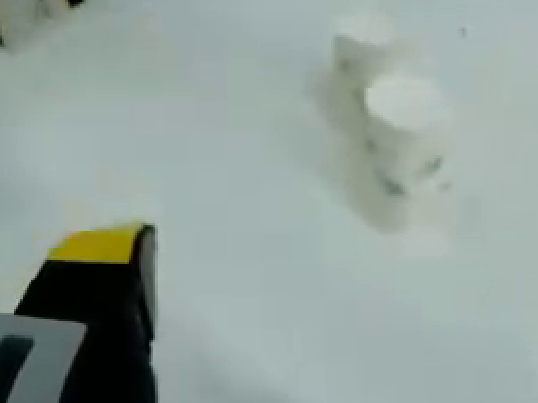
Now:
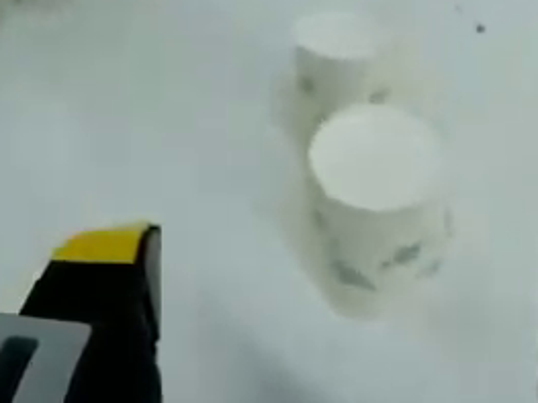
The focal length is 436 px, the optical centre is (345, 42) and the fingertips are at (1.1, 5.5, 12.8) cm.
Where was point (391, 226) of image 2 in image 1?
[424, 142]
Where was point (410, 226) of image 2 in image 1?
[435, 142]
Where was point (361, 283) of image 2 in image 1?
[400, 192]
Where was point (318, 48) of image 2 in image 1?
[353, 35]
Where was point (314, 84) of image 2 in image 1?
[349, 66]
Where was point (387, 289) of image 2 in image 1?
[418, 198]
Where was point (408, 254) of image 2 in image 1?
[433, 167]
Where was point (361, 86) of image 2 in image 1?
[385, 66]
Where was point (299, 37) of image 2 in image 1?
[337, 29]
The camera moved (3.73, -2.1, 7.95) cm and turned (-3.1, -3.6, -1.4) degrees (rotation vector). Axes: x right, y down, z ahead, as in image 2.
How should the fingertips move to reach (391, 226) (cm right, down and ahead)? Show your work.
Same point in image 1: (424, 142)
Lens distortion: too large to triangulate
Depth by eye ~ 13.8 cm
Right of the camera ~ 1.5 cm
Down from the camera ~ 6.2 cm
Offset = (right, down, depth) - fingertips = (1.5, 6.2, 13.8) - (1.1, 5.5, 12.8) = (0.4, 0.7, 1.0) cm
Between the fingers? maybe
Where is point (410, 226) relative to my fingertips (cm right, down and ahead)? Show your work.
Same point in image 1: (435, 142)
Lens distortion: large, but it mostly cancels out here
Without the rotation = (435, 142) rotated by (3.1, 3.6, 1.4) degrees = (461, 121)
Parallax in y = 121 - 226 = -105 px
Pixels from centre = 121 - 42 = 79 px
Depth = (focal length * move down - pixels from centre * move ahead) / parallax = (436 * (-2.1) - 79 * 7.95) / (-105) = (-915.6 - 628.05) / (-105) = -1543.65 / (-105) = 14.7 cm
Right of the camera ~ 2.3 cm
Down from the camera ~ 6.7 cm
Offset = (right, down, depth) - fingertips = (2.3, 6.7, 14.7) - (1.1, 5.5, 12.8) = (1.2, 1.2, 1.9) cm
Between the fingers? no
